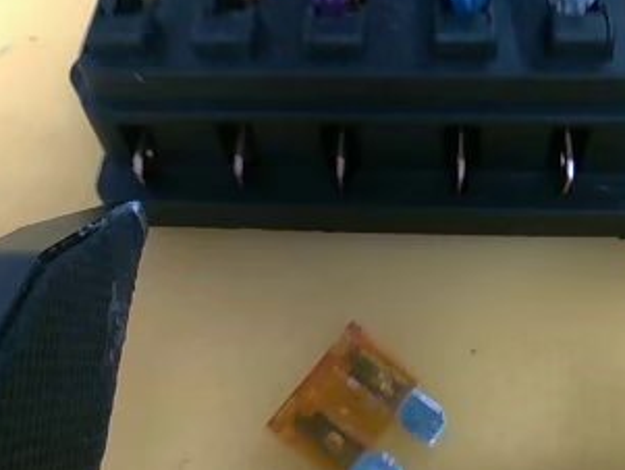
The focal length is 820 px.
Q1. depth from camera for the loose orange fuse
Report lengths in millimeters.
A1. 114mm

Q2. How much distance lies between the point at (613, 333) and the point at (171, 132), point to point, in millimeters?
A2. 70mm

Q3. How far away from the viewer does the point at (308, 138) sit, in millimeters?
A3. 118mm

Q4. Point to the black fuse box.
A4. (418, 65)

